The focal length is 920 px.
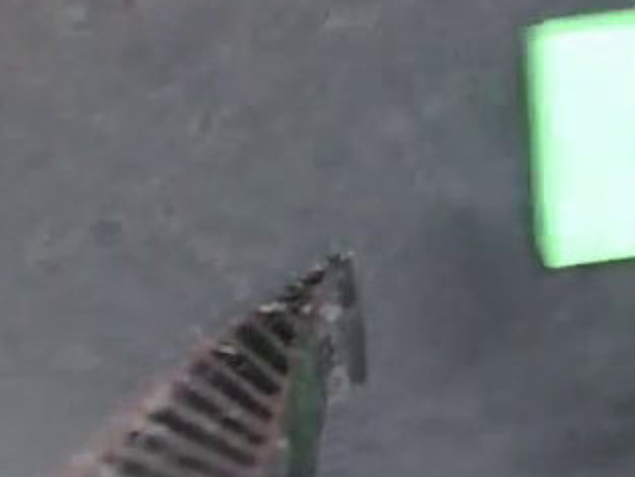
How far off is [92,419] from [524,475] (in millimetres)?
76

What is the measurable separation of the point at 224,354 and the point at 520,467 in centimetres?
8.0

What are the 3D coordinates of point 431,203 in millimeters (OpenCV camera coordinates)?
(18, -5, 144)

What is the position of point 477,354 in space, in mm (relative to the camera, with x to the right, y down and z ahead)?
(27, 20, 157)

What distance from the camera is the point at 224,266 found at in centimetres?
15.1

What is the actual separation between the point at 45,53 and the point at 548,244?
7.9cm

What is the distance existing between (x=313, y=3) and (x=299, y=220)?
35mm

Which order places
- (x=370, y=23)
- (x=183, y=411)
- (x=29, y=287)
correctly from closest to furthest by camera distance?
(x=183, y=411)
(x=370, y=23)
(x=29, y=287)

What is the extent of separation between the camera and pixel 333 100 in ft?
0.45

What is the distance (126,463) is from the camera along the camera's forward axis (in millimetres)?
96

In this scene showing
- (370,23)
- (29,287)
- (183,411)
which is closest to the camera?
(183,411)

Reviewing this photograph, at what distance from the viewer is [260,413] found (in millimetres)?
103

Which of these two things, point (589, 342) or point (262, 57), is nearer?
point (262, 57)

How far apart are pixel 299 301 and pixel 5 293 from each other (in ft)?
0.19

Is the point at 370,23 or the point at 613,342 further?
the point at 613,342

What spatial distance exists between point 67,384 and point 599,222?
3.60 inches

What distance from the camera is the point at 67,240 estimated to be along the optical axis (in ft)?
0.49

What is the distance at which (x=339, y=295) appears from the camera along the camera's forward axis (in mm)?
122

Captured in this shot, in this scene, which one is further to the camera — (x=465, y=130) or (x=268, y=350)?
(x=465, y=130)

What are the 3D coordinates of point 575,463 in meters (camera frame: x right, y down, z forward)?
(0.047, 0.041, 0.167)

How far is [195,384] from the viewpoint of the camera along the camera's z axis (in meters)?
0.10

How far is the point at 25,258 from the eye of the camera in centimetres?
15.2

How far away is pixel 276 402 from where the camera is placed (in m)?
0.10
